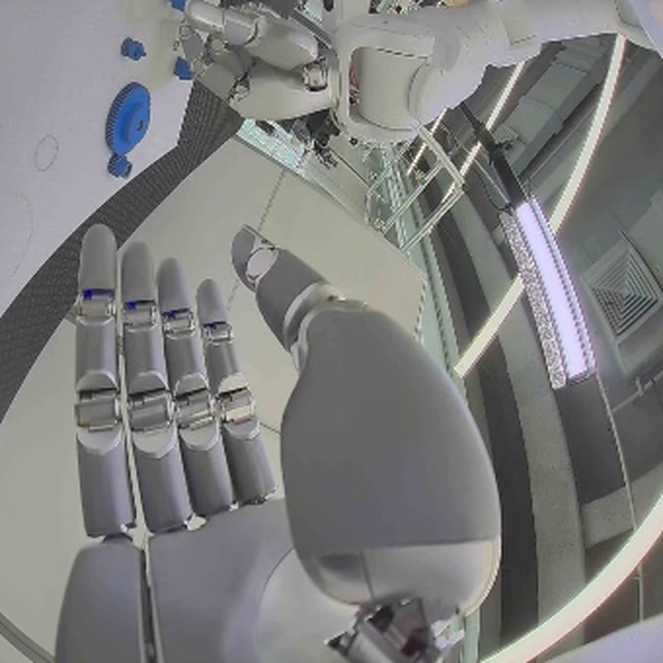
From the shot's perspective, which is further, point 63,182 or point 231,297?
point 231,297

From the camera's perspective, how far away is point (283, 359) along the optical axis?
132.2 centimetres

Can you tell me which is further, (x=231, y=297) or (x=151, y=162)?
(x=231, y=297)

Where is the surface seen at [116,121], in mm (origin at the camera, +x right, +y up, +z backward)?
(-193, 165, -164)

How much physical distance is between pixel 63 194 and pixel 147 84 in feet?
0.436

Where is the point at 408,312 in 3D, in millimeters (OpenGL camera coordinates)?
(479, 93, -1625)

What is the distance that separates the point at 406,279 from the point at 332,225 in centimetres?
53.3

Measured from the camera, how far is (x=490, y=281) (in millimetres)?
2359

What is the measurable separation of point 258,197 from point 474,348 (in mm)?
1489

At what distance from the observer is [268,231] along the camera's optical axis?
1333 millimetres

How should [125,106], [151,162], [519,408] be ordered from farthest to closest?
[519,408]
[151,162]
[125,106]

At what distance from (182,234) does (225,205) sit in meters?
0.257

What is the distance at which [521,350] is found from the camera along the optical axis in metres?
2.081

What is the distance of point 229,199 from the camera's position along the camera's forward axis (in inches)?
49.69

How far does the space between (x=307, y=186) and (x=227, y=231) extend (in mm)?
484

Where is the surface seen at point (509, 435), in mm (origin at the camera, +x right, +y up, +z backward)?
(1567, -682, -1971)

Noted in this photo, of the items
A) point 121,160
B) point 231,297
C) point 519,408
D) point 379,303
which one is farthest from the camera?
point 519,408

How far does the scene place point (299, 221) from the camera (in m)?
1.399

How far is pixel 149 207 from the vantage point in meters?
0.368

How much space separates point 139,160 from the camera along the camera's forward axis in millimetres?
262

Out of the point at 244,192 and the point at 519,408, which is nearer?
the point at 244,192

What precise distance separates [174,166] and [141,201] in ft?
0.334

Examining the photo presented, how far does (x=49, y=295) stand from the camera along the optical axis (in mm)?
178
